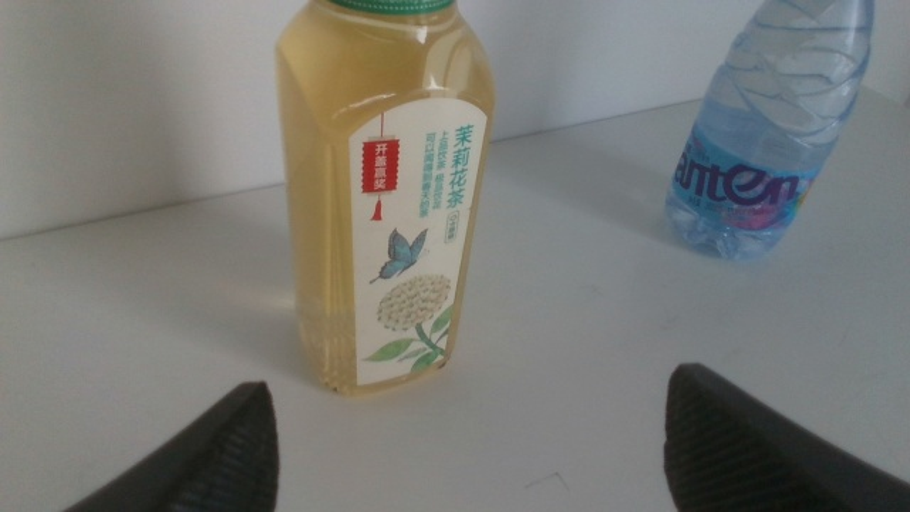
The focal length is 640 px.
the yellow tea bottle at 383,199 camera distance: 18.8 centimeters.
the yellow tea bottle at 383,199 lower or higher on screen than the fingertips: Higher.
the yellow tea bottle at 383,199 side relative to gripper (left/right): Left.
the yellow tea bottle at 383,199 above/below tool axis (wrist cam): Up by 1.7 centimeters.
